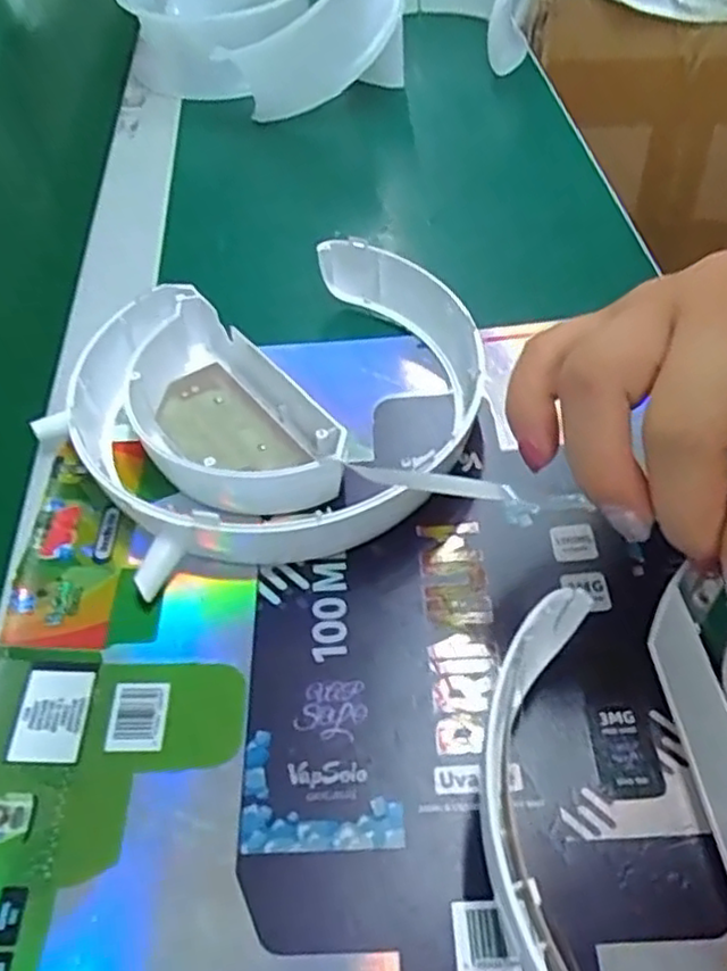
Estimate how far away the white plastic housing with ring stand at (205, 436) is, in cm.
31.0
